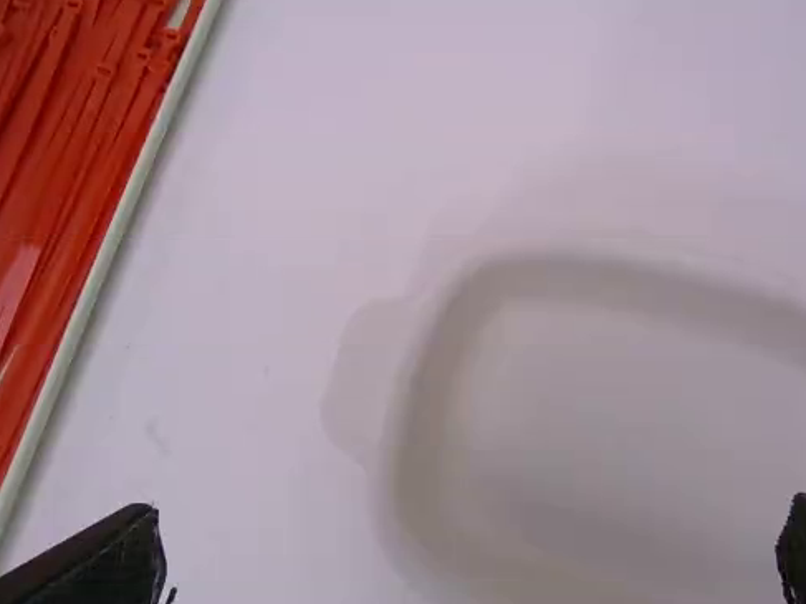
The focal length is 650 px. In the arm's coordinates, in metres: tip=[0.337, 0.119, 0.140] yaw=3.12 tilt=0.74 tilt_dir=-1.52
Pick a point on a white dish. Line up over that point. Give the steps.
White dish: pixel (652, 426)
Going straight down, the gripper lands at: (511, 504)
Offset right in the image ≈ 0.059 m
Offset up in the image ≈ 0.030 m
Image right, in the arm's axes = (cos(yaw), sin(yaw)) = (cos(3.12), sin(3.12)) = (-1.000, 0.022)
Image up, in the arm's axes = (-sin(yaw), cos(yaw)) = (-0.022, -1.000)
Move = offset right × image right + offset up × image up = 0.059 × (-1.000, 0.022) + 0.030 × (-0.022, -1.000) = (-0.060, -0.029) m
Target = tip + move = (0.337, 0.119) + (-0.060, -0.029) = (0.277, 0.090) m
Length of the move = √((-0.060)² + (-0.029)²) = 0.067 m
Lined up already (within 0.02 m)? 0.067 ≥ 0.02, so no
